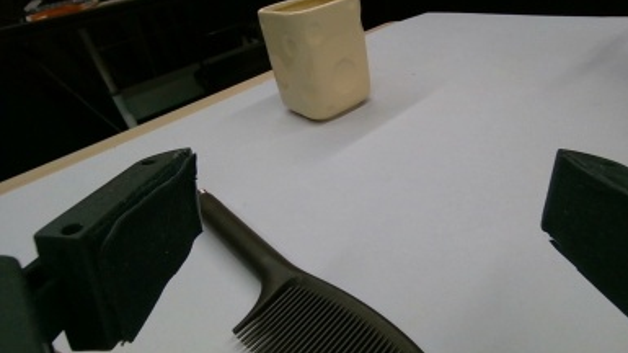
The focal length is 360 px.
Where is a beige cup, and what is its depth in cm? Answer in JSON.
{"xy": [314, 33], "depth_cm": 31.3}
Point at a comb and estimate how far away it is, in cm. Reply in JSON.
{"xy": [305, 319], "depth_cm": 17.2}
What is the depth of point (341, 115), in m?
0.375
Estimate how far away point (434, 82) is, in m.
0.408
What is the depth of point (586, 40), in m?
0.447
